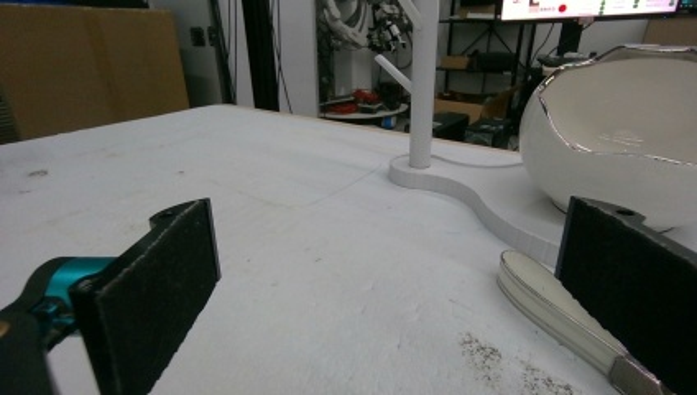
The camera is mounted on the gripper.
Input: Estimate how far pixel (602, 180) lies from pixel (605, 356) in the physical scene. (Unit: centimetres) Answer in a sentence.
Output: My estimate is 9.9 cm.
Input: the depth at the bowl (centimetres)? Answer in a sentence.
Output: That's 26.8 cm.
